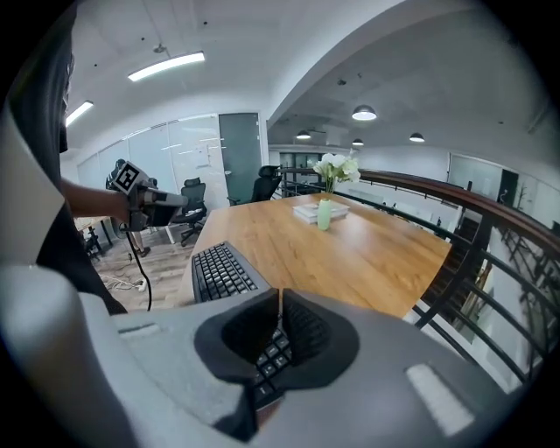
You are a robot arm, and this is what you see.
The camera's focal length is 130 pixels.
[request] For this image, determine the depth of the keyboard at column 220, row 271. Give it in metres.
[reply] It's about 0.314 metres away.
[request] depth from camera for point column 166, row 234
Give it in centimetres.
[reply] It's about 229.3 centimetres away.
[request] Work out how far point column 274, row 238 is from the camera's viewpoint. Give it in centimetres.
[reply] It's 50.7 centimetres away.
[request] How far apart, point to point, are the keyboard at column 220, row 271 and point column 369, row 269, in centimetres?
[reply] About 40.7 centimetres, straight-line.
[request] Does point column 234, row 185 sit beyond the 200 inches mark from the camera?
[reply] No
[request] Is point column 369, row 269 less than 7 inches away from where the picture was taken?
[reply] No
